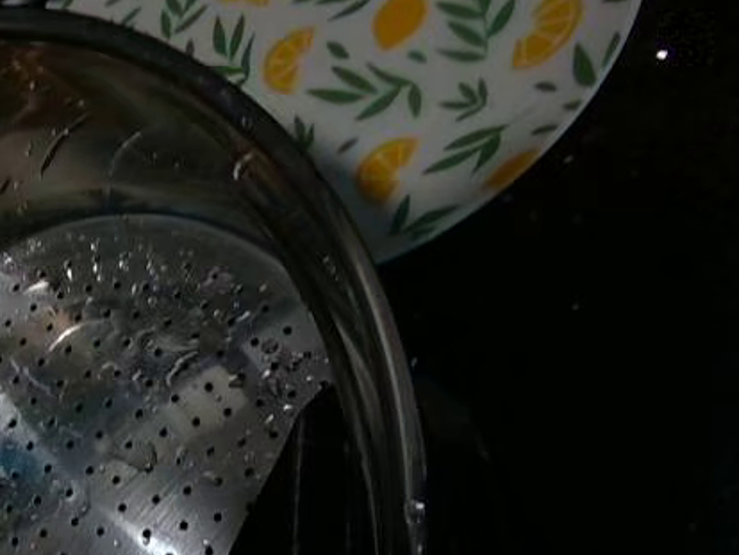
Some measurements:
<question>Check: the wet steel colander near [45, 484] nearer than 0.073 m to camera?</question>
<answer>no</answer>
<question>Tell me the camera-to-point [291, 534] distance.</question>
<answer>around 0.070 m</answer>
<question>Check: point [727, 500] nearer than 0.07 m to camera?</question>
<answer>no</answer>
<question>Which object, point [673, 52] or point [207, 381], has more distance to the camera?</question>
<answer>point [673, 52]</answer>
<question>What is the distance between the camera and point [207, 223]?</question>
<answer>around 0.159 m</answer>
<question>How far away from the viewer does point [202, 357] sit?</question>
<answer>around 0.155 m</answer>
